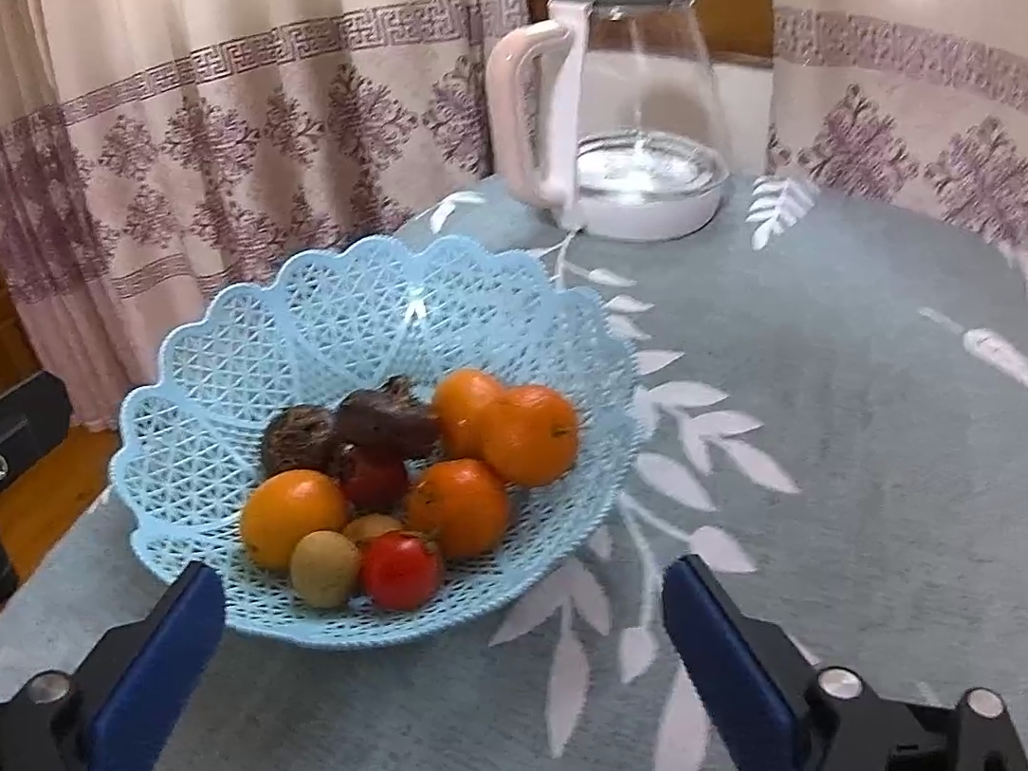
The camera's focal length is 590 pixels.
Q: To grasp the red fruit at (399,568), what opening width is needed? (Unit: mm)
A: 29
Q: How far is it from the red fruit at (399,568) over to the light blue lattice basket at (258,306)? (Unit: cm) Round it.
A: 17
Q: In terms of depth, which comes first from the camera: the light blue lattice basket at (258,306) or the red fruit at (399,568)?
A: red fruit
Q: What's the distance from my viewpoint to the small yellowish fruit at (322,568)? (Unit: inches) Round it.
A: 8
